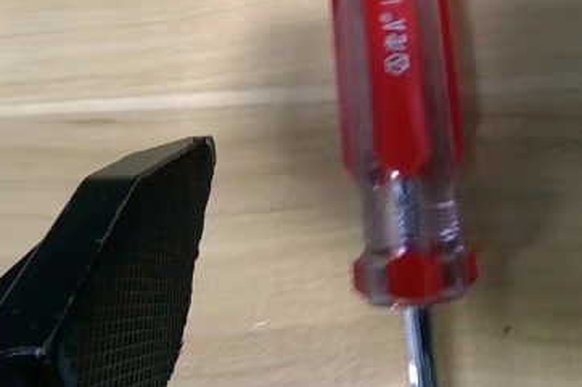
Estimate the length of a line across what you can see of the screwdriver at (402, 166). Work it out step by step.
Real size: about 2.0 cm
Opposite edges: (351, 171), (458, 161)
Size in pixels = sqrt((458 - 351)^2 + (171 - 161)^2) = 107 px
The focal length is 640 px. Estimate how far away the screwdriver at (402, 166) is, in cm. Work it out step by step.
Distance = focal length * real size / size in pixels = 640 * 2.0 / 107 = 12.0 cm
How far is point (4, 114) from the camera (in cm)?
14.4
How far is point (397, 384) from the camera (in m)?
0.121
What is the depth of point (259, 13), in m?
0.142
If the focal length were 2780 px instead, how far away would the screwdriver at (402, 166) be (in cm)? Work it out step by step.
Distance = focal length * real size / size in pixels = 2780 * 2.0 / 107 = 52.0 cm
